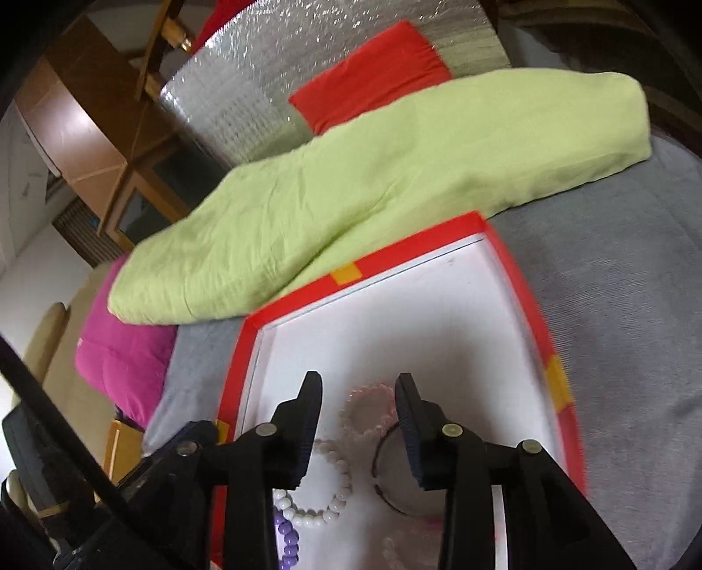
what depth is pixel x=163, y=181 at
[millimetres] About 639 mm from the camera.
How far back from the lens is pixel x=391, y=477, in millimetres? It's 135 mm away.
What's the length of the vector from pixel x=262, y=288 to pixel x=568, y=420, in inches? It's about 12.0 in.
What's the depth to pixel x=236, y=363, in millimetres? Somewhere near 263 mm.
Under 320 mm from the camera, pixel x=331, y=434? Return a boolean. true
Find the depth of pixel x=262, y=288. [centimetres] It's roughly 29.9 cm from the lens.
